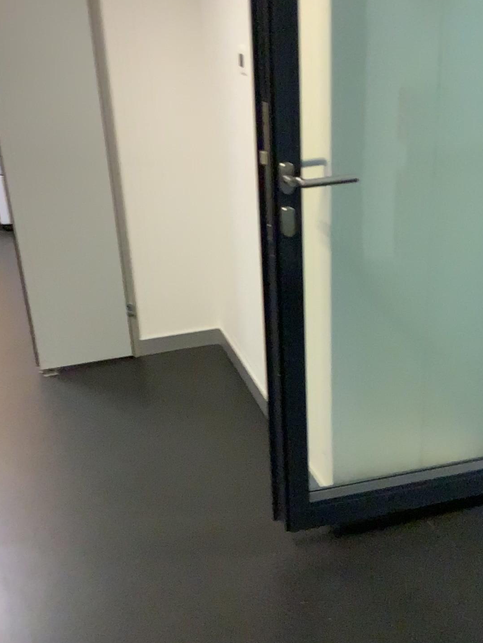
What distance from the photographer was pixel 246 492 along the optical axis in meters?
2.26

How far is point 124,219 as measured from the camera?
121 inches

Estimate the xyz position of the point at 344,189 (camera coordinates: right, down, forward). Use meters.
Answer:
(0.25, -0.33, 1.77)

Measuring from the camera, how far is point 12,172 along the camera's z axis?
2860mm

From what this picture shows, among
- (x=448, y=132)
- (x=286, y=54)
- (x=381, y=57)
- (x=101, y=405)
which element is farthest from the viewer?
(x=101, y=405)

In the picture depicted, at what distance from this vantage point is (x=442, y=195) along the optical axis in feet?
6.11

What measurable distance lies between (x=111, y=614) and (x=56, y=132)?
1888 millimetres

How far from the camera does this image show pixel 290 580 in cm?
188

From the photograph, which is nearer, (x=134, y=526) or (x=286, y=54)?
(x=286, y=54)

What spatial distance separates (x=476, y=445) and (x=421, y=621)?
0.64m

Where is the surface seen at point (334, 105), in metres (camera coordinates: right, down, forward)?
(0.22, -0.51, 1.69)

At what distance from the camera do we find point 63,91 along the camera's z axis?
111 inches

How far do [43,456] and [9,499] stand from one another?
0.26 meters

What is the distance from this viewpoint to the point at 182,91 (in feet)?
9.65

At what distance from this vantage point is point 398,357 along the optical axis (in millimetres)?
2014

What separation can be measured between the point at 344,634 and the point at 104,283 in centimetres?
192

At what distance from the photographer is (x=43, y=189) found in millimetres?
2927

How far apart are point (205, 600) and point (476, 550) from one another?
2.40 ft

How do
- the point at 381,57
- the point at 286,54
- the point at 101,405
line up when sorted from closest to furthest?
the point at 286,54 < the point at 381,57 < the point at 101,405

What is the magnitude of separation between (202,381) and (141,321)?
0.51m

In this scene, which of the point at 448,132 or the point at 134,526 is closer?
the point at 448,132

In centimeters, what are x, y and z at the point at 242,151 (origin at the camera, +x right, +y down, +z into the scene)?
(0, -60, 251)

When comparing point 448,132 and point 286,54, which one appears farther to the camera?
point 448,132
